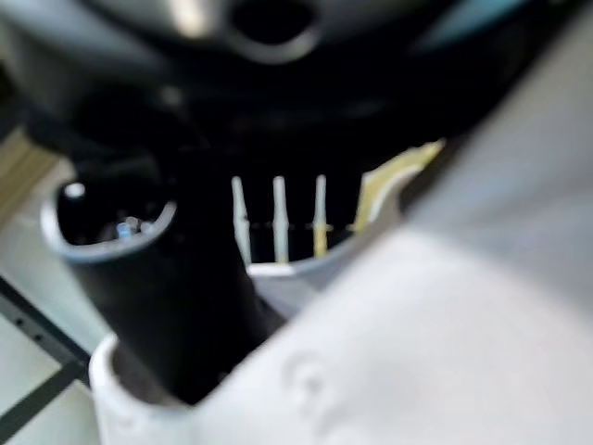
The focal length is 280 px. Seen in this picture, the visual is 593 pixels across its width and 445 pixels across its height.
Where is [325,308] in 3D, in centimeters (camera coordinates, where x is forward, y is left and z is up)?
(6.0, -0.7, -1.7)

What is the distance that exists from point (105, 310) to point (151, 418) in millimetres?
31

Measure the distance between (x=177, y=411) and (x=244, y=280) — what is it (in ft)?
0.11

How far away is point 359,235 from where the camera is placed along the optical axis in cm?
7.7

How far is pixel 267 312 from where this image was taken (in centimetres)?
11.3

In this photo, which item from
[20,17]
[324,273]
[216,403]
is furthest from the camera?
[324,273]

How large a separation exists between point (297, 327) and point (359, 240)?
3.1 centimetres

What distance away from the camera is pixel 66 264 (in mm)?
51

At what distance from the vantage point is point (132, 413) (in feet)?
0.23

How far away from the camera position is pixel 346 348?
54mm

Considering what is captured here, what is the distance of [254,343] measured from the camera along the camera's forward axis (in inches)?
3.08

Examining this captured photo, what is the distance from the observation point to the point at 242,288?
0.07m

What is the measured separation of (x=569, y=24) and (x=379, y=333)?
6.7cm

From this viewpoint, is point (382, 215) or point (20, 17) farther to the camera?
point (382, 215)

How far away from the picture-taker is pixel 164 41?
4.3 centimetres

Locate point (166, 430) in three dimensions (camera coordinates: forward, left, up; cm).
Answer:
(6.4, 2.9, -4.6)

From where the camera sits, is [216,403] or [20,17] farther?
[216,403]

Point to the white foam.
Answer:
(371, 352)
